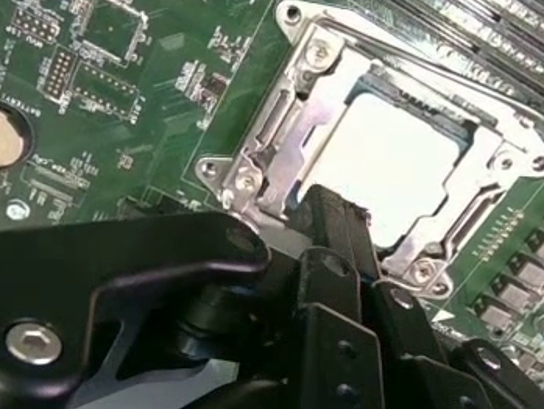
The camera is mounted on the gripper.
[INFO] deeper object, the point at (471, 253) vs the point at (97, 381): The point at (471, 253)
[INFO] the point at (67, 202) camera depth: 21.9 cm
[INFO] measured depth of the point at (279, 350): 9.8 cm
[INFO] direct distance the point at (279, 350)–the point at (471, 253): 14.3 cm
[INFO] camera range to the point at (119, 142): 21.0 cm
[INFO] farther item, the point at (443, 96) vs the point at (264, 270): The point at (443, 96)
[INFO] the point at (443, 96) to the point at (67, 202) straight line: 13.2 cm
